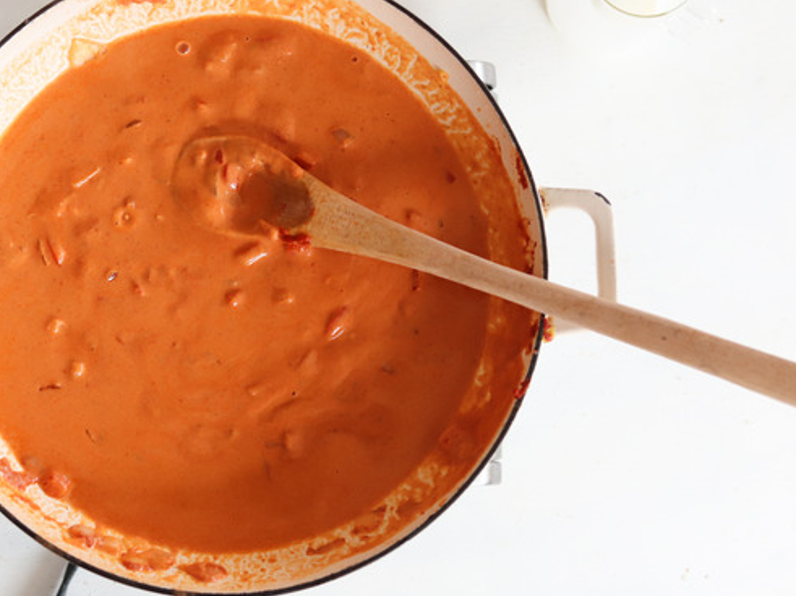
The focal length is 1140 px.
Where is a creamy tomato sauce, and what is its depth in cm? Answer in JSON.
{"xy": [219, 316], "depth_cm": 54.8}
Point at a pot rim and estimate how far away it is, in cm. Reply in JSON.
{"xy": [219, 593], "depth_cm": 52.0}
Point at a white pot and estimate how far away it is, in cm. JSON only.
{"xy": [5, 104], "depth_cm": 55.5}
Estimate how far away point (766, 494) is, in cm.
61.2
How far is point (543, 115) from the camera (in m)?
0.61
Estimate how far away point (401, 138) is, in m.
0.56
